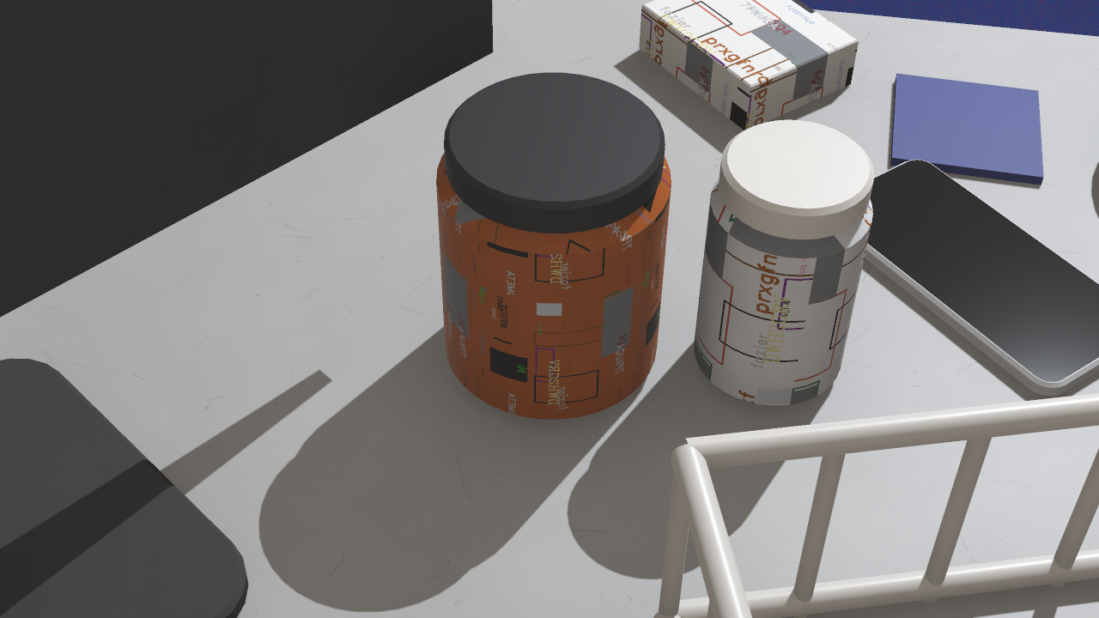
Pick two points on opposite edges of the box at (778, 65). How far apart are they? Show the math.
True span ≈ 9.8 cm
Edges: (661, 65), (853, 65)
Span in the image = 853 − 661 = 192 px
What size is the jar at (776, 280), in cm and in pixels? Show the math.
True span ≈ 11.4 cm
Edges: (752, 401), (808, 122)
Span in the image = √((808 − 752)² + (401 − 122)²) = 285 px
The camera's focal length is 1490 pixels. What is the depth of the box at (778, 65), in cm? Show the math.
Depth = focal length × true span ÷ span in the image = 1490 × 9.8 ÷ 192 = 76.1 cm
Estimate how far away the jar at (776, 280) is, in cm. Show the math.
Depth = focal length × true span ÷ span in the image = 1490 × 11.4 ÷ 285 = 59.6 cm
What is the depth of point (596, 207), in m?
0.523
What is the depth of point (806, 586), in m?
0.518
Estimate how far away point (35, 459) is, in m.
0.568
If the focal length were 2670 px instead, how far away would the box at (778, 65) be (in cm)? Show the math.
Depth = focal length × true span ÷ span in the image = 2670 × 9.8 ÷ 192 = 136.3 cm
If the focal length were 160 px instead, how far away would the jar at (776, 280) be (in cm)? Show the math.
Depth = focal length × true span ÷ span in the image = 160 × 11.4 ÷ 285 = 6.4 cm
